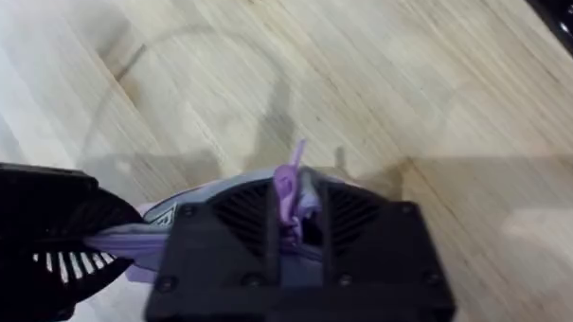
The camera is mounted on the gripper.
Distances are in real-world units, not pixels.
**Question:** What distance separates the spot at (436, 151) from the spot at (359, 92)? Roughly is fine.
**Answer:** It's about 7 cm.

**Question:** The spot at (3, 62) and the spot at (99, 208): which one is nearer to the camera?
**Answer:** The nearer one is the spot at (99, 208).

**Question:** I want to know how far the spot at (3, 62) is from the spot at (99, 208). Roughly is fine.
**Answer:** Around 30 cm.

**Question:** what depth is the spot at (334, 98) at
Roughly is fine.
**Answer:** About 27 cm from the camera.

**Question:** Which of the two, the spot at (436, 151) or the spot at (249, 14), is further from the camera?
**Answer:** The spot at (249, 14), I'd say.

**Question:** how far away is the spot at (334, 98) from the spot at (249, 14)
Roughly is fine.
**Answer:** Somewhere around 11 cm.

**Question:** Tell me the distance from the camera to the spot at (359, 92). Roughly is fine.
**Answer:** About 26 cm from the camera.

